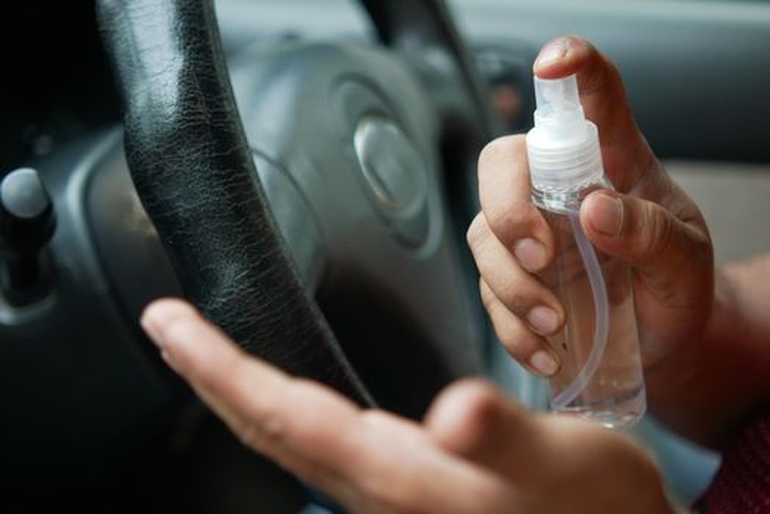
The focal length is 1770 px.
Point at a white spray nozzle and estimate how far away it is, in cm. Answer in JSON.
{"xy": [562, 138], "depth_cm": 54.9}
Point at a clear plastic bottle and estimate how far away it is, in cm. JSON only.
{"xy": [582, 266], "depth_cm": 60.6}
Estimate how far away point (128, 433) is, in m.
0.728
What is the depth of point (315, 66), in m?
0.719
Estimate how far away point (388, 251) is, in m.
0.698
